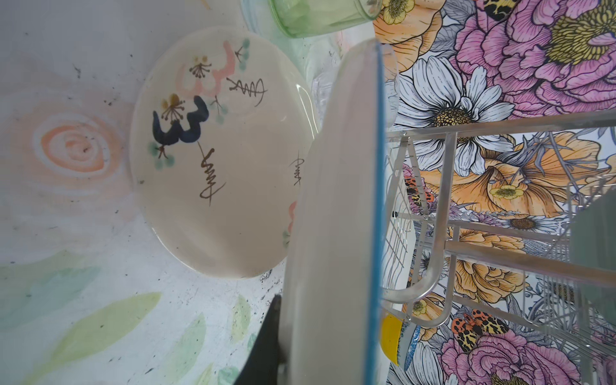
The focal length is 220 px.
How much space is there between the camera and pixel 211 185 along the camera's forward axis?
0.178 meters

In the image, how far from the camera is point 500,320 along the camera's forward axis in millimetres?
706

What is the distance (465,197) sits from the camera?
66.9 centimetres

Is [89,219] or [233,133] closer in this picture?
[89,219]

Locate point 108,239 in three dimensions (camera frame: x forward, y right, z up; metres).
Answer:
(0.133, -0.118, -0.031)

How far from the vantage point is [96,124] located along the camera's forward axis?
12.5 centimetres

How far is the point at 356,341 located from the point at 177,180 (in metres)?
0.150

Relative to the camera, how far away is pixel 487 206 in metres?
0.657

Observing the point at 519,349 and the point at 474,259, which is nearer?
the point at 474,259

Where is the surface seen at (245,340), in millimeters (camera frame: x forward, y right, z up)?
(223, -56, -150)

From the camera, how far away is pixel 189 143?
0.158 m

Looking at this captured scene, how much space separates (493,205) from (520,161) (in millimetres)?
176

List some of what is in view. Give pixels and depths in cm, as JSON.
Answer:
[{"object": "cream plate", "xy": [217, 159], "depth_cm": 17.9}]

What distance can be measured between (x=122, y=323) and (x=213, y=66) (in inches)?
7.03

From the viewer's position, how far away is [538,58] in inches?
14.73

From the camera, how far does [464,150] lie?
55.8 cm

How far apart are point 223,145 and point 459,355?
95.1 cm

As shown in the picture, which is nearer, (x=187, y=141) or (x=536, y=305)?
(x=187, y=141)
